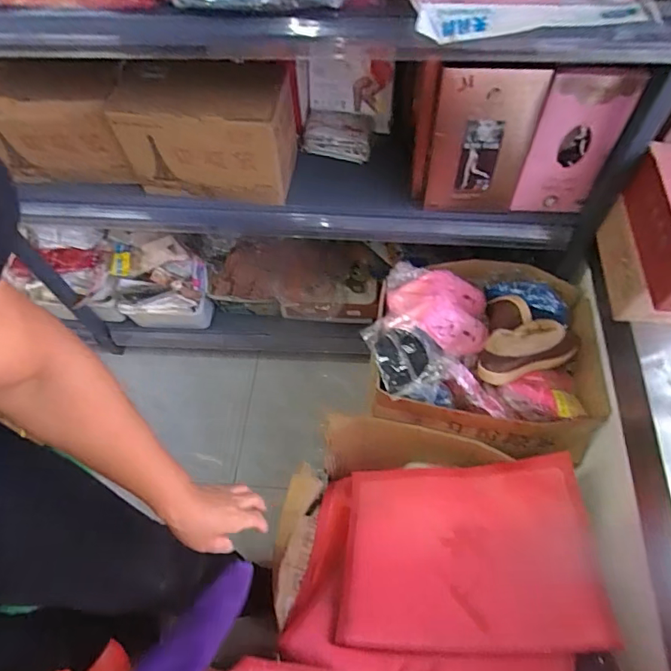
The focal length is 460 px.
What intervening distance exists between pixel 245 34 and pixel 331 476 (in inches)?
33.01

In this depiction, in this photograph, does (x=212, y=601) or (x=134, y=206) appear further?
(x=134, y=206)

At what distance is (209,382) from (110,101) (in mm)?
789

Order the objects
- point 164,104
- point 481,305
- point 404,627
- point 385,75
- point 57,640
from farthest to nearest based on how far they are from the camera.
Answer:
1. point 481,305
2. point 385,75
3. point 164,104
4. point 404,627
5. point 57,640

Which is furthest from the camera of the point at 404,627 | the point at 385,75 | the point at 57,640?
the point at 385,75

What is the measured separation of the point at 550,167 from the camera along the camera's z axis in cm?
82.0

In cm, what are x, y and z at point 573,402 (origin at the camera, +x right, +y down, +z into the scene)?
(46.4, 13.3, 86.7)

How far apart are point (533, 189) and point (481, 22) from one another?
14.32 inches

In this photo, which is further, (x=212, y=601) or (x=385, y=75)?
(x=385, y=75)

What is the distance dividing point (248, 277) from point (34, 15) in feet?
2.15

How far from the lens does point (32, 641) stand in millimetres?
586

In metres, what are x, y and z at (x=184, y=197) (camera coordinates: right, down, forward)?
(-0.291, -0.263, 0.948)

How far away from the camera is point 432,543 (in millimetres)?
836

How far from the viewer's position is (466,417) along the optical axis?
84.8 cm

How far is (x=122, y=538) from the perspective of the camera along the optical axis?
61.8 centimetres

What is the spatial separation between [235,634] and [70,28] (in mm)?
1140

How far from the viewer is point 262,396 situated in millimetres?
1411

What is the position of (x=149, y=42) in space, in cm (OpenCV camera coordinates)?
(-25.1, -39.5, 69.0)

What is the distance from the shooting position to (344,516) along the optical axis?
95.7 centimetres

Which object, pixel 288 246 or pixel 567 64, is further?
pixel 288 246

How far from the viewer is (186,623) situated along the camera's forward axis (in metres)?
0.38

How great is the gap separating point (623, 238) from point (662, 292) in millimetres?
156

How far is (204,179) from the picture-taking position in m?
0.91
